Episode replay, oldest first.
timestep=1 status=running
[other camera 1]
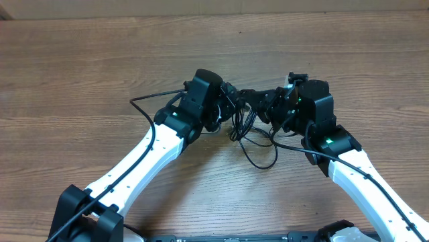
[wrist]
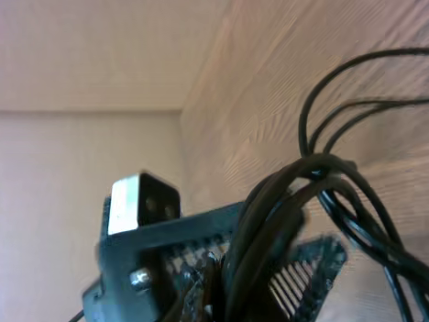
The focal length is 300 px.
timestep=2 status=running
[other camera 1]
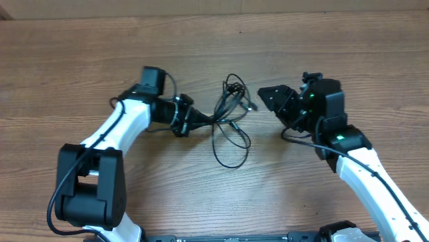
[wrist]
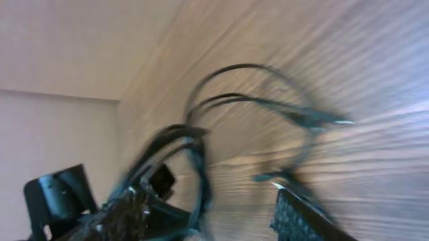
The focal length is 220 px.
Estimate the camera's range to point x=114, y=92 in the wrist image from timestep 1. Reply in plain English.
Point x=114, y=92 in the wrist image from timestep 1 has a depth from the camera of 32.1 inches.
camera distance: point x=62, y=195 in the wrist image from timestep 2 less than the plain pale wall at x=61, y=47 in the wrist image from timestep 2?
Yes.
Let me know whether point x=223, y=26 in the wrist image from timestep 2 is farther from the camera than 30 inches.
No.
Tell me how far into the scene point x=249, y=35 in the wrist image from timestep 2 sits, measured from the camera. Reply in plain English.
The estimated depth of point x=249, y=35 in the wrist image from timestep 2 from the camera is 12.9 inches.
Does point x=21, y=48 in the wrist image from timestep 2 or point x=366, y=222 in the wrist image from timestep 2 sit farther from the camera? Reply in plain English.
Between point x=21, y=48 in the wrist image from timestep 2 and point x=366, y=222 in the wrist image from timestep 2, the more distant from the lens is point x=21, y=48 in the wrist image from timestep 2.
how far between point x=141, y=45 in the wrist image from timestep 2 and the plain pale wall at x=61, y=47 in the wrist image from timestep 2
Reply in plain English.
Taking depth into account, point x=141, y=45 in the wrist image from timestep 2 and the plain pale wall at x=61, y=47 in the wrist image from timestep 2 are 8.2 inches apart.
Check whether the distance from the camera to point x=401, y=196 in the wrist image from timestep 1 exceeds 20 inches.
No.
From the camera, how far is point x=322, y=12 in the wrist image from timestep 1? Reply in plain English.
Relative to the camera, point x=322, y=12 in the wrist image from timestep 1 sits at a depth of 13.2 inches.
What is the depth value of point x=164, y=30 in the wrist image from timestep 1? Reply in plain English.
Looking through the camera, point x=164, y=30 in the wrist image from timestep 1 is about 24.0 inches away.
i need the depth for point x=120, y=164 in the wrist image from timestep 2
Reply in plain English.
Point x=120, y=164 in the wrist image from timestep 2 sits 36.2 inches from the camera.
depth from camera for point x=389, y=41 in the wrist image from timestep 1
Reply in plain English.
The z-distance from the camera to point x=389, y=41 in the wrist image from timestep 1 is 10.1 inches.
